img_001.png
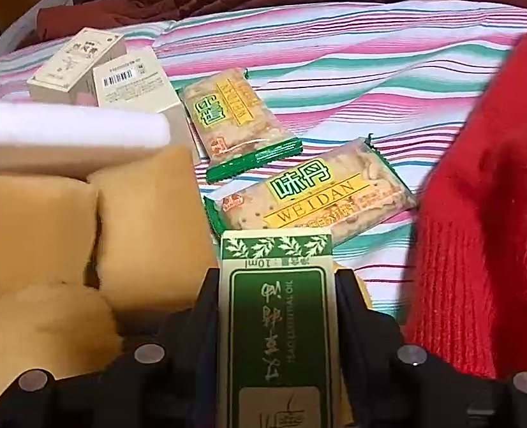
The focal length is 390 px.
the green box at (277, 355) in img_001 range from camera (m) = 0.092
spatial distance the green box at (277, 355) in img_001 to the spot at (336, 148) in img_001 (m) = 0.151
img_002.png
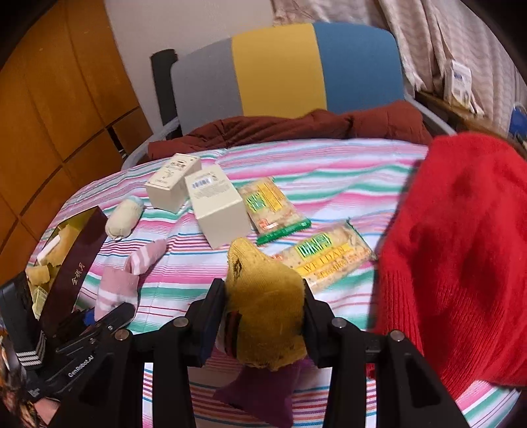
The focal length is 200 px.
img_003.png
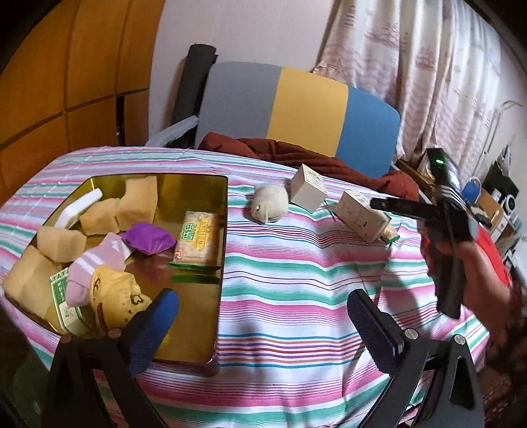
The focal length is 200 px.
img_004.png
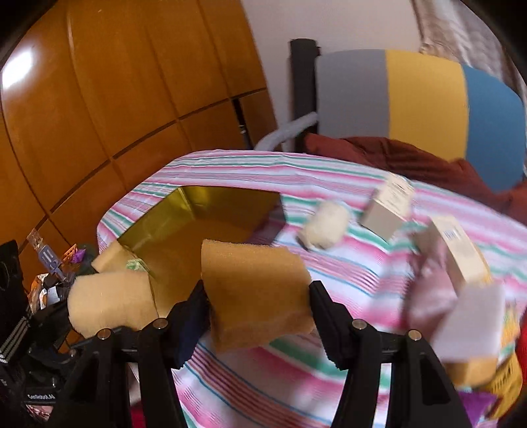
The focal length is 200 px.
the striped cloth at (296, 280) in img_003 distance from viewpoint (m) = 0.235
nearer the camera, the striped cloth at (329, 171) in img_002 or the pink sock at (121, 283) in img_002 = pink sock
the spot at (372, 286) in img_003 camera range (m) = 0.243
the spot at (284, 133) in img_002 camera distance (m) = 0.390
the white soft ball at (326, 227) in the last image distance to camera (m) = 0.235
